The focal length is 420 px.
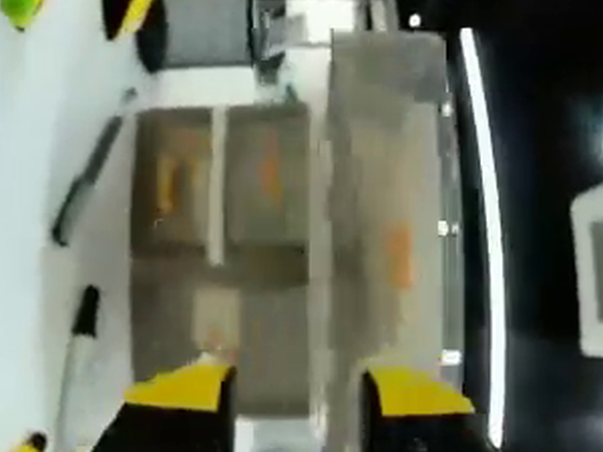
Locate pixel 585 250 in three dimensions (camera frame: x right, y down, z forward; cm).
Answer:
(163.3, 19.0, 207.3)

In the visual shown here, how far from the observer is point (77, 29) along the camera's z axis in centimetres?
20.7

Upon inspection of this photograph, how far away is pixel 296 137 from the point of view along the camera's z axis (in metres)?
0.29

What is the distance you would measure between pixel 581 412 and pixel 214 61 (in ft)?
10.48

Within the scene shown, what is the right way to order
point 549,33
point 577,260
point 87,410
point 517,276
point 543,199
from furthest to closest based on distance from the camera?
point 517,276
point 543,199
point 549,33
point 577,260
point 87,410

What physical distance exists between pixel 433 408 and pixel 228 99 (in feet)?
2.33

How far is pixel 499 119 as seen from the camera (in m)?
3.39

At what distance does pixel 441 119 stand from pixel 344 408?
14.1 cm

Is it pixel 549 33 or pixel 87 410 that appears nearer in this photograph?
pixel 87 410

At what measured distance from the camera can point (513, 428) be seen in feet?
10.46

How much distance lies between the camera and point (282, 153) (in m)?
0.29

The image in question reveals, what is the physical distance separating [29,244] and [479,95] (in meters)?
4.04

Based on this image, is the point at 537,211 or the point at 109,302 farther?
the point at 537,211

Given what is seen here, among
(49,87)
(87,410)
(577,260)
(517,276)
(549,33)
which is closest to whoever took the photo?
(49,87)

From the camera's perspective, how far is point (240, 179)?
0.957ft

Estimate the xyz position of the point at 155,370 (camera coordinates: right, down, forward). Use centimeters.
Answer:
(-10.6, 10.9, 29.0)

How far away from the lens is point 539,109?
9.137 ft

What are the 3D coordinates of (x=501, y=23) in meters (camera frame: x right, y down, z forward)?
(1.752, -1.716, 3.104)

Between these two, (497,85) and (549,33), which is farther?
(497,85)

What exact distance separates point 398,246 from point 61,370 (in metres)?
0.19

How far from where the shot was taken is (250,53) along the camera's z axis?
12.31 inches

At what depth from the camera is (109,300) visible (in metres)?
0.27

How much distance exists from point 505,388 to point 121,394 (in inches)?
153.29
